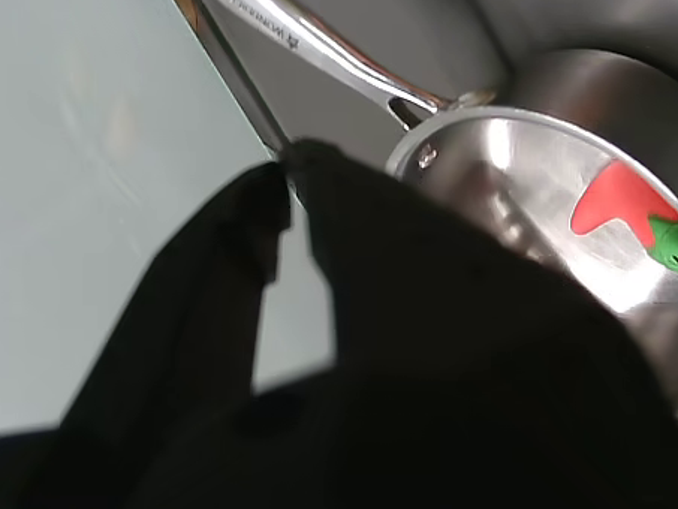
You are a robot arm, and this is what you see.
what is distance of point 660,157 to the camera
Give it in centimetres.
About 23.1 cm.
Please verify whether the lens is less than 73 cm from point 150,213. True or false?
True.
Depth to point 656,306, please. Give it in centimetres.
37.6 cm, roughly.
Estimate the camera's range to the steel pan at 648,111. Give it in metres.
The camera is 0.251 m from the steel pan at 648,111.
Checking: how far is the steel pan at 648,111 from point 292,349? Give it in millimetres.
Looks like 423 mm.
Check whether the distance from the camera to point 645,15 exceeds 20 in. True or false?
False.
